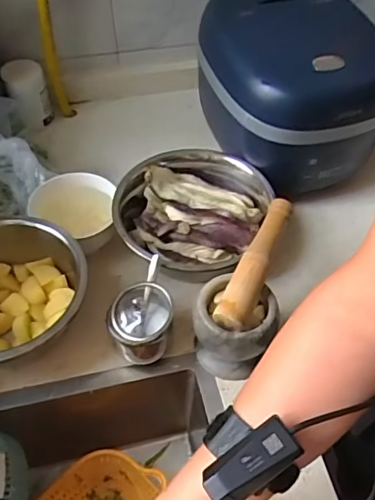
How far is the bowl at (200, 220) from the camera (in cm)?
74.5
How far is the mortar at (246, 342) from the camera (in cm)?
63.4
